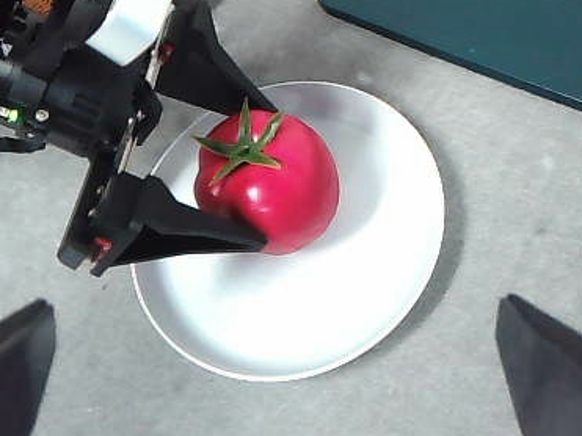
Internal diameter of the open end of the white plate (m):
0.173 meters
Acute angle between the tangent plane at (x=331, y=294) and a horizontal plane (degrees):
1°
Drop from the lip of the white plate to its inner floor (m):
0.014 meters
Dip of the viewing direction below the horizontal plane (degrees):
61°
